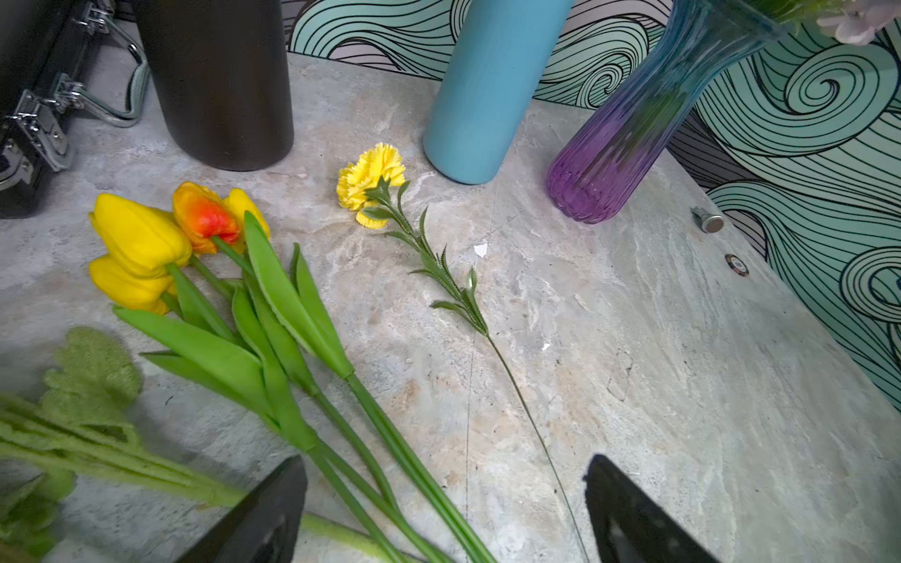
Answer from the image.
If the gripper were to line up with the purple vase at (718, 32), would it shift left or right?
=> Right.
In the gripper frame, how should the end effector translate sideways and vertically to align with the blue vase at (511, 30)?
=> Right 5.7 centimetres, up 14.9 centimetres.
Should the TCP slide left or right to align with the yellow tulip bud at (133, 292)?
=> Left.
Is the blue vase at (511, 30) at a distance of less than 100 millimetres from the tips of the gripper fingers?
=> No.
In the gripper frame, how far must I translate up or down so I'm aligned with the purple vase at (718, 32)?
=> Up 14.7 centimetres.
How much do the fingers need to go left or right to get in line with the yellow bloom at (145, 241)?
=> Left 16.4 centimetres.
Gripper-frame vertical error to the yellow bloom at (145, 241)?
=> Up 3.1 centimetres.
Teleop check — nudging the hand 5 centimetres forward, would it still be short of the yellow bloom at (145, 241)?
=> Yes.
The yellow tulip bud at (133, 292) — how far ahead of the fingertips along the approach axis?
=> 10.4 centimetres.
